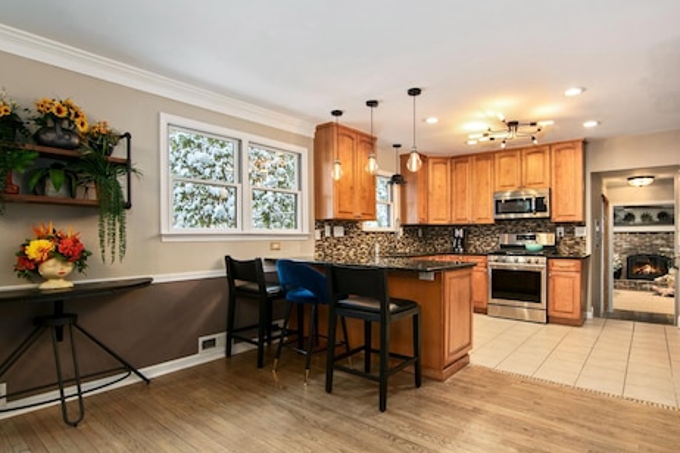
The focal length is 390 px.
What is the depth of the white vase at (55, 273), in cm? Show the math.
Opposite edges: (38, 269), (73, 269)
Real size ≈ 22.5 cm
Apparent size = 73 - 38 = 35 px
Distance from the camera = focal length * real size / apparent size = 390 * 22.5 / 35 = 250.7 cm
